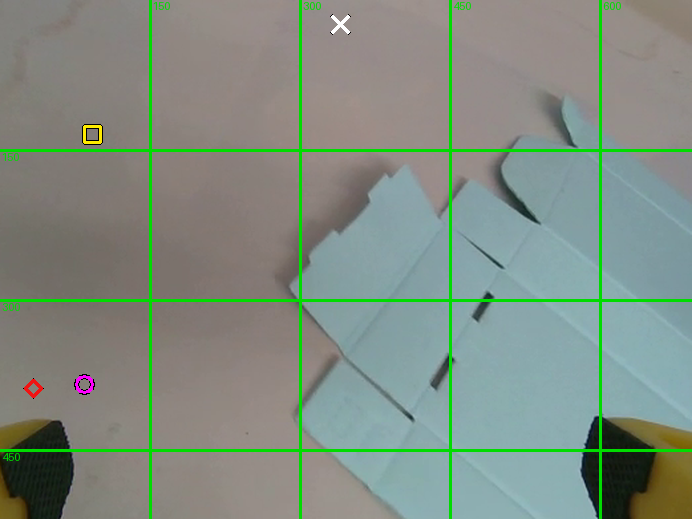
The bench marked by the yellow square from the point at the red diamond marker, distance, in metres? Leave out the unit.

0.109

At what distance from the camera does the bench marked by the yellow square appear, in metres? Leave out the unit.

0.221

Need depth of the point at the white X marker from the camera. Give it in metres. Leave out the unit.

0.317

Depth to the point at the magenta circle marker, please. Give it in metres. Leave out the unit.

0.187

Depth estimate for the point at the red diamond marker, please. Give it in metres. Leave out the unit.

0.180

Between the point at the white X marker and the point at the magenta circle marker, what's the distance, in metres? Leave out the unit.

0.248

